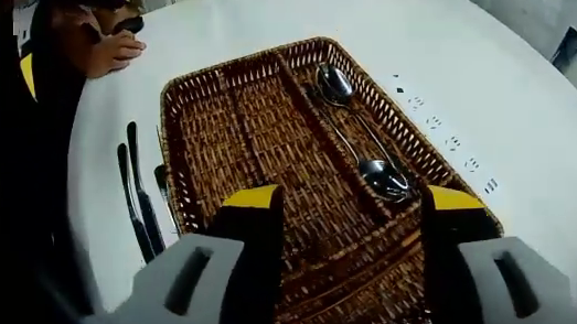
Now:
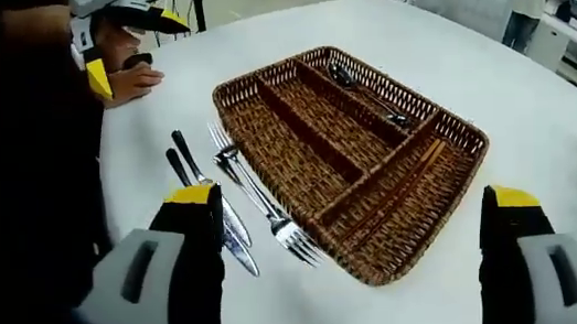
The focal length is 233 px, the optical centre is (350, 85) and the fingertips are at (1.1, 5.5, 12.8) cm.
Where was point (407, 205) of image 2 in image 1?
[359, 300]
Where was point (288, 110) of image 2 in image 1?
[244, 128]
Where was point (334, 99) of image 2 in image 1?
[311, 121]
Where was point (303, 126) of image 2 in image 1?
[254, 156]
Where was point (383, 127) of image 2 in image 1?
[356, 184]
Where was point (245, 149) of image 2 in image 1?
[181, 170]
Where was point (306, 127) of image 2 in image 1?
[256, 159]
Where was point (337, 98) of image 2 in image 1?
[312, 121]
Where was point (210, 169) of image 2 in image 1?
[149, 181]
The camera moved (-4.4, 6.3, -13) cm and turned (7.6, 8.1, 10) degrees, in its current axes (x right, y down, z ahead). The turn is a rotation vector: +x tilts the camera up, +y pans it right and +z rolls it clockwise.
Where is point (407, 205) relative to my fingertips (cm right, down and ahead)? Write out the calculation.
In image 1: (359, 300)
Lens distortion: too large to triangulate
Estimated depth ≈ 24.6 cm
Right of the camera ≈ 6.8 cm
Down from the camera ≈ 14.4 cm
From the fingertips = (right, down, depth) - fingertips = (6.8, 14.4, 24.6) - (1.1, 5.5, 12.8) = (5.7, 8.9, 11.8) cm
Would the fingertips close on that exact spot? no
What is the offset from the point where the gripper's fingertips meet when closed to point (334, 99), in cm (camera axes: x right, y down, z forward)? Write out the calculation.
In image 1: (311, 121)
Lens distortion: small
With the camera's turn undone = (311, 121) rotated by (-7.6, -8.1, -10) degrees = (285, 165)
Parallax in y = 165 - 99 = 66 px
Pixels from centre = 165 - 85 = 80 px
Depth = (focal length × move down - pixels from centre × move ahead) / parallax = (233 × 6.3 - 80 × (-13)) / 66 = (1467.9 - (-1040)) / 66 = 2507.9 / 66 = 38.0 cm
Right of the camera = (x - centre x) × depth / focal length = (334 - 350) × 38.0 / 233 = -2.6 cm
Down from the camera = (y - centre y) × depth / focal length = (99 - 85) × 38.0 / 233 = 2.3 cm
From the fingertips = (right, down, depth) - fingertips = (-2.6, 2.3, 38.0) - (1.1, 5.5, 12.8) = (-3.7, -3.2, 25.2) cm
Would the fingertips close on that exact spot? no
